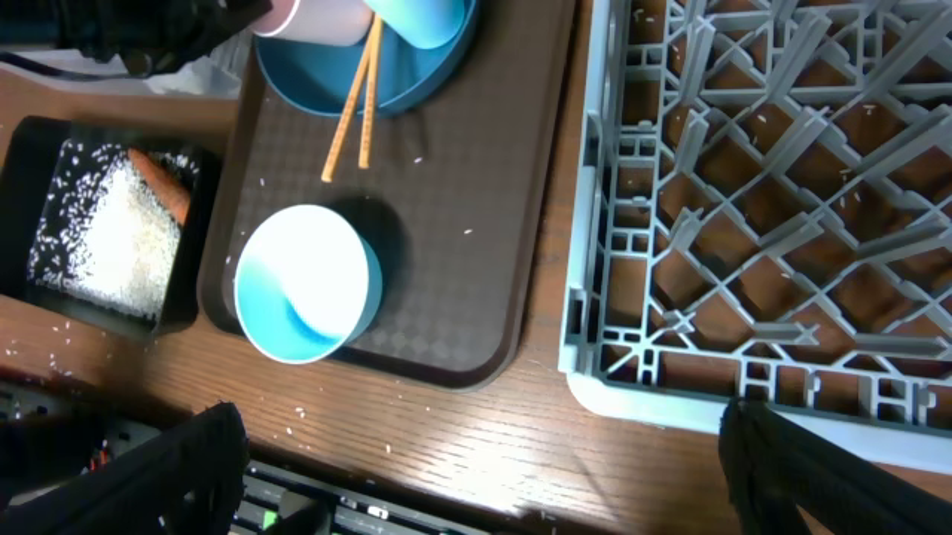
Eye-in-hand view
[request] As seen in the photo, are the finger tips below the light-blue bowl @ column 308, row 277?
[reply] yes
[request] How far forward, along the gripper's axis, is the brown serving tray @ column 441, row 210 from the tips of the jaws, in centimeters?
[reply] 29.7 centimeters
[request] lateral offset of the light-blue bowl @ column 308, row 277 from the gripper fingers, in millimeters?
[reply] 139 millimeters to the left
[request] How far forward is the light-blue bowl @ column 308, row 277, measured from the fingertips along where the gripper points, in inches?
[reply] 11.5 inches
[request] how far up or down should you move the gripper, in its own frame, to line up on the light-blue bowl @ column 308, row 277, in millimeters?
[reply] 107 millimeters down
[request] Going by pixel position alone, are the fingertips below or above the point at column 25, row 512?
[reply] above
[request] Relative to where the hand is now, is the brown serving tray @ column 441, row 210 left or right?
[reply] left
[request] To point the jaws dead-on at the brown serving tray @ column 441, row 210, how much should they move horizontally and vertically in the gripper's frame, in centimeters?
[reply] 2.6 centimeters to the left; 4.9 centimeters down
